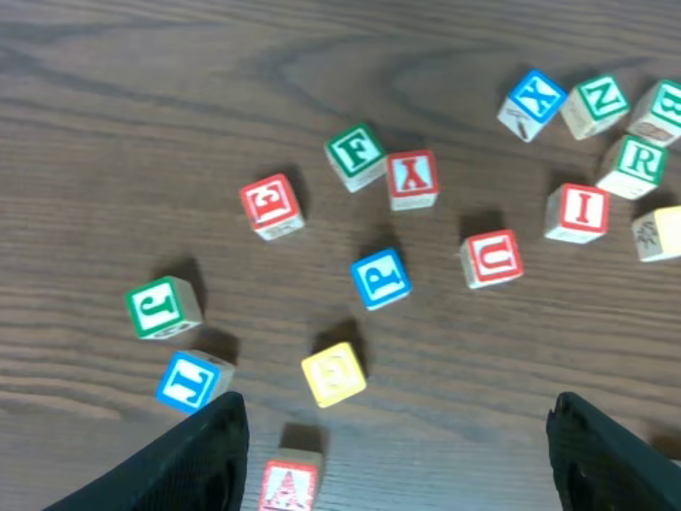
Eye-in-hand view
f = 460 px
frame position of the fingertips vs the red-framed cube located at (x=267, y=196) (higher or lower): lower
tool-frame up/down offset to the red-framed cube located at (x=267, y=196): down by 2 cm
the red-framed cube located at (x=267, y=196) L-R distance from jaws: left by 8 cm
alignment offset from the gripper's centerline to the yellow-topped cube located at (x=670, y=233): right by 18 cm and down by 4 cm
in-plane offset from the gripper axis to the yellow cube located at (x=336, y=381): left by 3 cm and down by 12 cm
